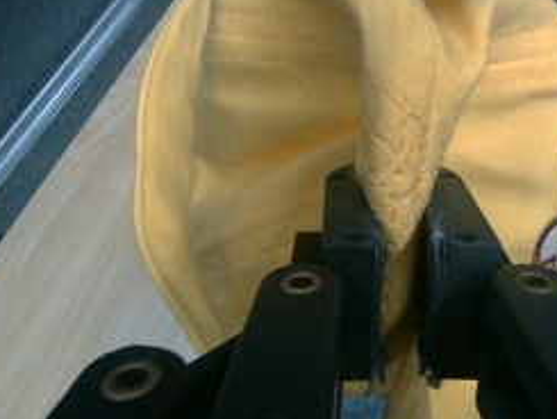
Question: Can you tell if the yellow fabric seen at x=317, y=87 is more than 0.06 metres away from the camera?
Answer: yes

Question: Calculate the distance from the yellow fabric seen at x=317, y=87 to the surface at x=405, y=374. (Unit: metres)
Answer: about 0.069 metres

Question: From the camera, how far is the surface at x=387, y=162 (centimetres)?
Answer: about 8.5 centimetres

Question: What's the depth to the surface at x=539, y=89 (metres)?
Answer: about 0.117 metres

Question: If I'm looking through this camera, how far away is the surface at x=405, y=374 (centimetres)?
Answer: about 9.4 centimetres

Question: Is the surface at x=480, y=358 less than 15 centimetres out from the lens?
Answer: yes

